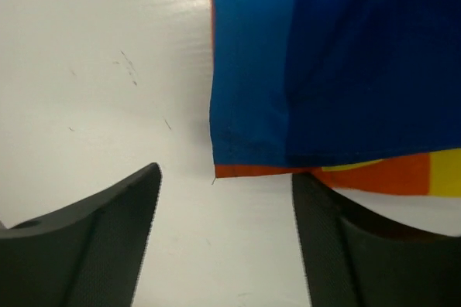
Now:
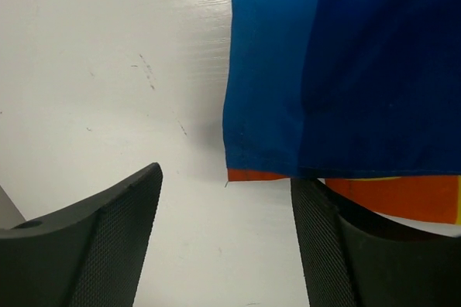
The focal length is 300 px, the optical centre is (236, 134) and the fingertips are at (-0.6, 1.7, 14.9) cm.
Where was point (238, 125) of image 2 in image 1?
[225, 120]
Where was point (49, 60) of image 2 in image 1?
[29, 61]
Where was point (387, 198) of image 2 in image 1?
[363, 177]
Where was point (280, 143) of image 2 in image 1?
[267, 135]
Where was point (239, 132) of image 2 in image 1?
[226, 127]
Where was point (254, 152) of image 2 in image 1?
[241, 145]
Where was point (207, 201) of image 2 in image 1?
[194, 197]
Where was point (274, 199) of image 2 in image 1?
[260, 189]
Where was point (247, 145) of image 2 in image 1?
[234, 139]
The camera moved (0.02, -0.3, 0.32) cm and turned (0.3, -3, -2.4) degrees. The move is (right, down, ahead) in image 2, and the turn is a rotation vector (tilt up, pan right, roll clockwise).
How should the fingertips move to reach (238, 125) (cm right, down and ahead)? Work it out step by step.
Same point in image 1: (225, 120)
Lens distortion: small
Corrected for the turn = (225, 120) rotated by (-0.3, 3, 2.4) degrees = (241, 121)
Parallax in y = 121 - 125 = -4 px, too small to triangulate
Depth ≈ 14.5 cm
Right of the camera = (x - centre x) * depth / focal length = (238 - 236) * 14.5 / 300 = 0.1 cm
Down from the camera = (y - centre y) * depth / focal length = (125 - 134) * 14.5 / 300 = -0.4 cm
Offset = (right, down, depth) - fingertips = (0.1, -0.4, 14.5) - (-0.6, 1.7, 14.9) = (0.7, -2.1, -0.4) cm
Is that point where the fingertips would close? maybe
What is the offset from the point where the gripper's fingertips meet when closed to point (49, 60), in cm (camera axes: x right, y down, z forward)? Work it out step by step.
Same point in image 1: (29, 61)
Lens distortion: small
Corrected for the turn = (29, 61) rotated by (-0.3, 3, 2.4) degrees = (55, 57)
Parallax in x = 55 - 49 = 6 px, too small to triangulate
Depth ≈ 17.6 cm
Right of the camera ≈ -11.3 cm
Down from the camera ≈ -4.5 cm
Offset = (right, down, depth) - fingertips = (-11.3, -4.5, 17.6) - (-0.6, 1.7, 14.9) = (-10.7, -6.2, 2.7) cm
Is that point where the fingertips would close? no
